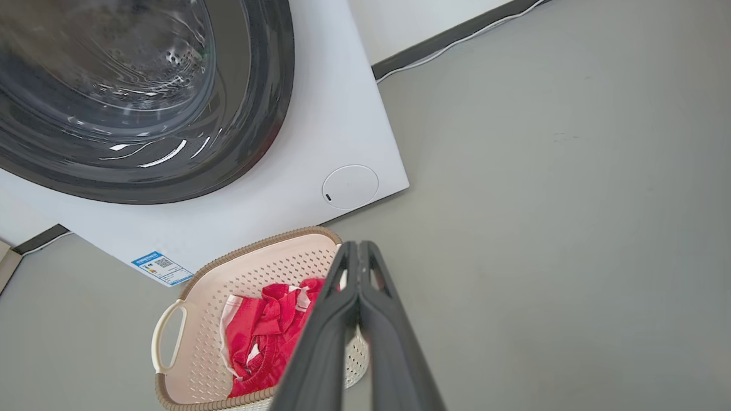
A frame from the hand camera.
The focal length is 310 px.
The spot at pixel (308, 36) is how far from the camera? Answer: The depth is 394 mm.
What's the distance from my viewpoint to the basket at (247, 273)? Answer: Depth: 522 mm.
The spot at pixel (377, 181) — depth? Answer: Somewhere near 562 mm.
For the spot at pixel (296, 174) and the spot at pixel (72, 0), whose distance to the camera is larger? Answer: The farther one is the spot at pixel (296, 174).
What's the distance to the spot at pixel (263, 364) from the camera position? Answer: It's roughly 439 mm from the lens.
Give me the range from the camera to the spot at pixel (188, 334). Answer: The spot at pixel (188, 334) sits about 464 mm away.
